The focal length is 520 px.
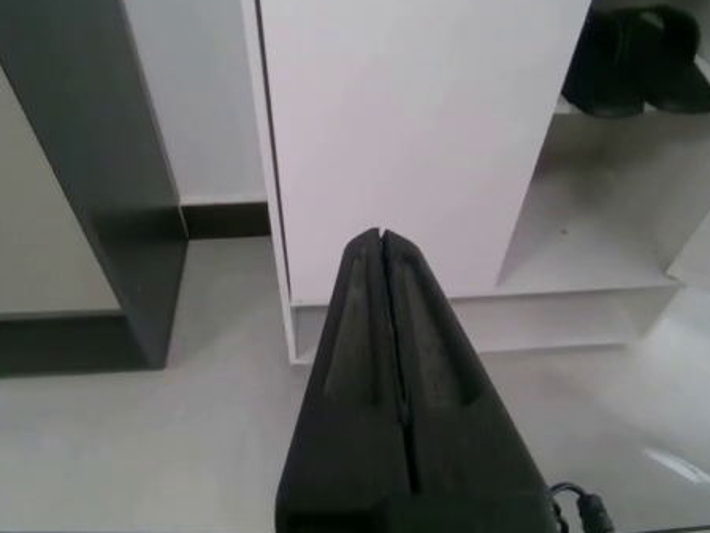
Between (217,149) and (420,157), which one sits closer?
(420,157)

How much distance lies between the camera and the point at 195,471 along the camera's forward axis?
60.1 cm

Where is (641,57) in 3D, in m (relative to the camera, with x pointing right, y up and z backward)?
(0.296, 0.216, -0.540)

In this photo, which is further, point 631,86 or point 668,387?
point 668,387

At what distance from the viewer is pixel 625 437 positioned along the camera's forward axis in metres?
0.653

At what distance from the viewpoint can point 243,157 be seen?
0.769 m

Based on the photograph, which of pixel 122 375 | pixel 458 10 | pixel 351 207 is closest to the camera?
pixel 458 10

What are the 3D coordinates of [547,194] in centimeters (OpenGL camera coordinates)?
(26.8, 10.1, -72.7)

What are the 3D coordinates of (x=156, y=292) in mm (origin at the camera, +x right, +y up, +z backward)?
(-266, -35, -680)

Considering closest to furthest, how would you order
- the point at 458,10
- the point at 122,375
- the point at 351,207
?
the point at 458,10 < the point at 351,207 < the point at 122,375

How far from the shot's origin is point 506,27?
40.2 cm

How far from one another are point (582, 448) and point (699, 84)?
1.406 feet

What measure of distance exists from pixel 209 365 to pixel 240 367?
0.042m

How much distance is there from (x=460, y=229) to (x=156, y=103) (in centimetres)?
44.9

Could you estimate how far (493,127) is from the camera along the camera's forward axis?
46.5cm

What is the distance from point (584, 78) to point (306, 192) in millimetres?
304

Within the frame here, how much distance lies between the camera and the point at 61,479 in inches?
23.19

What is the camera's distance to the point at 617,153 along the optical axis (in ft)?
2.425

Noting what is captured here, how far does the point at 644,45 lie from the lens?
1.810ft

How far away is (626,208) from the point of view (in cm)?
70.9

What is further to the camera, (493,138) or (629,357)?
(629,357)

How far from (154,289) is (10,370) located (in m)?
0.221

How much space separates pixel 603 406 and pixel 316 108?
0.537 meters
